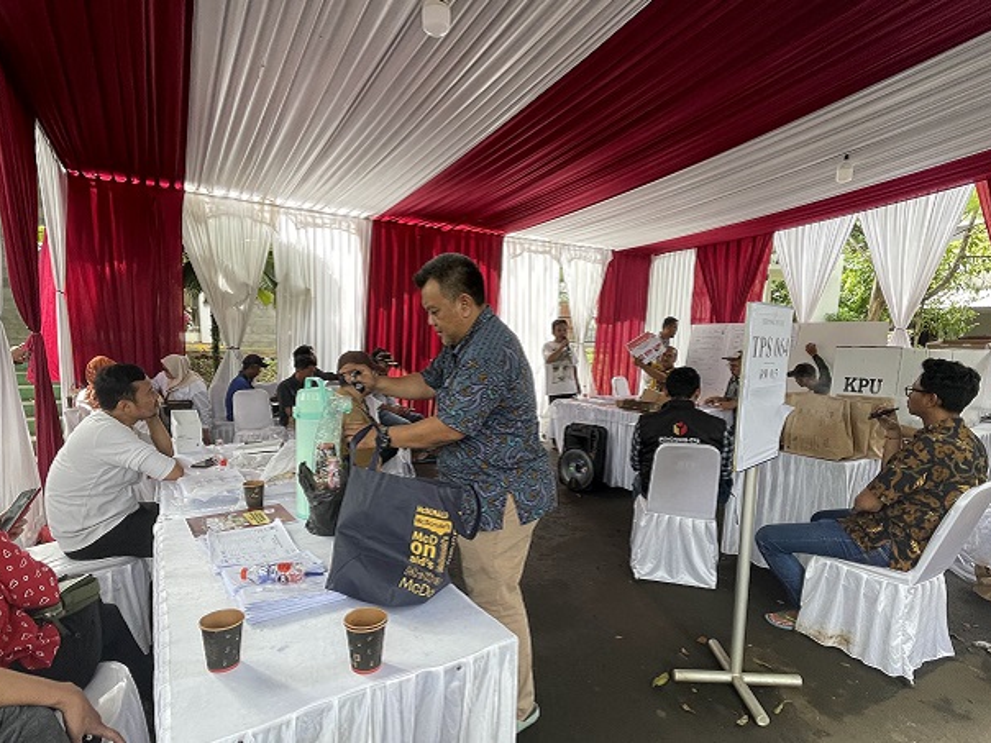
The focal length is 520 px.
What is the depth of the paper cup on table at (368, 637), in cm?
99.3
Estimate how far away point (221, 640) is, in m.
0.99
